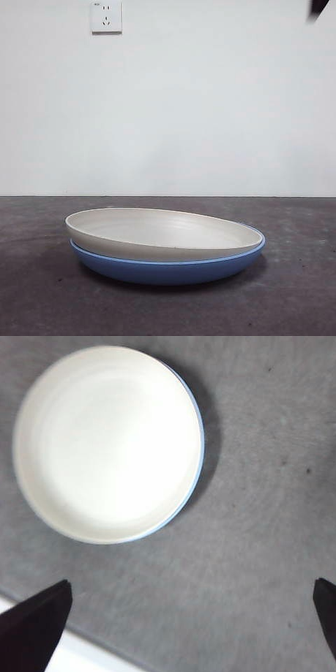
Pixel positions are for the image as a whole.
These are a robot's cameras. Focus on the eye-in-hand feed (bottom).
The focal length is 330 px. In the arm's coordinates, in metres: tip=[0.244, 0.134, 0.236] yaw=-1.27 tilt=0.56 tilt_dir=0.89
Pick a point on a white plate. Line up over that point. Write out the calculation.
White plate: pixel (108, 442)
Spot straight below the gripper: (262, 559)
Gap right in the picture ≈ -0.164 m
Gap up in the picture ≈ 0.124 m
Picture right, in the arm's axes = (cos(yaw), sin(yaw)) = (cos(-1.27), sin(-1.27)) = (0.296, -0.955)
Picture up, in the arm's axes = (-sin(yaw), cos(yaw)) = (0.955, 0.296)
Move = gap right × picture right + gap up × picture up = -0.164 × (0.296, -0.955) + 0.124 × (0.955, 0.296) = (0.070, 0.193) m
New position = tip + move = (0.244, 0.134) + (0.070, 0.193) = (0.314, 0.327) m
Distance to move = √(0.070² + 0.193²) = 0.205 m
Lined up before moving (within 0.02 m)? 0.205 ≥ 0.02, so no
